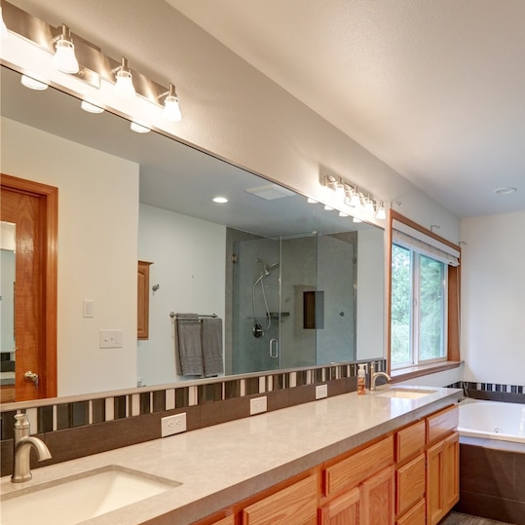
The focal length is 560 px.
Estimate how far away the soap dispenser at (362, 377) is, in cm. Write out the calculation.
Edges: (361, 364), (361, 394)
Real size ≈ 18.3 cm
Size in pixels = 394 - 364 = 30 px
Distance from the camera = focal length * real size / size in pixels = 560 * 18.3 / 30 = 341.6 cm
